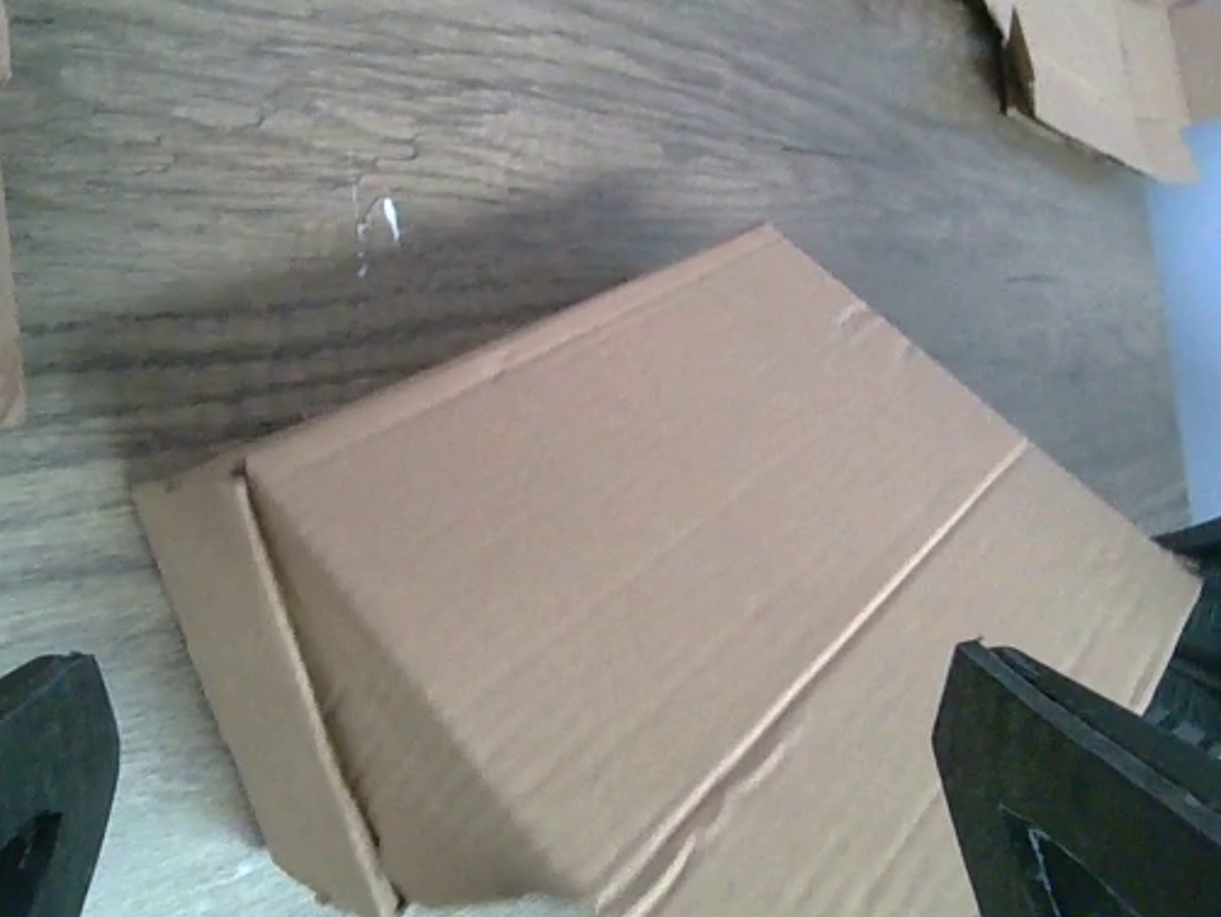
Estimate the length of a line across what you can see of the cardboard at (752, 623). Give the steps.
True size ≈ 21.1 cm
Opposite edges: (260, 828), (1082, 487)
Size in pixels = √((1082 − 260)² + (828 − 487)²) = 890 px
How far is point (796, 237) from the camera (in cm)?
37.5
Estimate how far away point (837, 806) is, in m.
0.16
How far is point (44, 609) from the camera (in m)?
0.19
